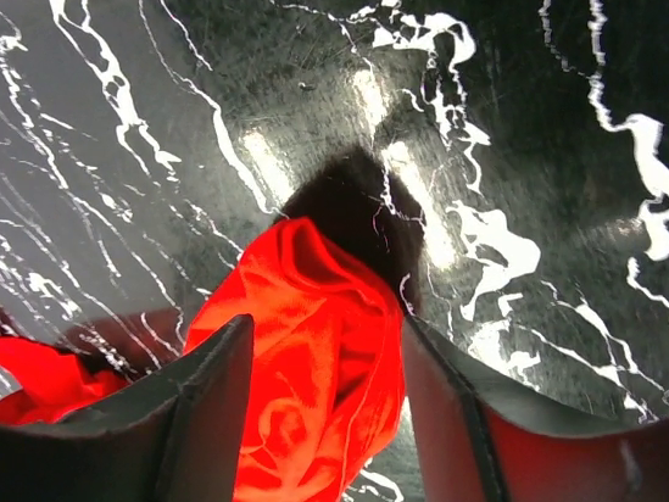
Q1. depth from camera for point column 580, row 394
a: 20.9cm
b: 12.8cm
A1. a

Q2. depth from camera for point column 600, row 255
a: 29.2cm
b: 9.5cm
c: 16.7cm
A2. c

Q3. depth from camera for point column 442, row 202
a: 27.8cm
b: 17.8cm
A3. b

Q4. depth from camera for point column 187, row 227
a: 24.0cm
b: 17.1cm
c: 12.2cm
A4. a

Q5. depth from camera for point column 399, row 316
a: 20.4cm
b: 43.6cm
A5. a

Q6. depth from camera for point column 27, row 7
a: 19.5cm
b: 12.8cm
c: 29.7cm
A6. a

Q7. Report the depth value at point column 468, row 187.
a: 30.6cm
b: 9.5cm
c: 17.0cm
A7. c

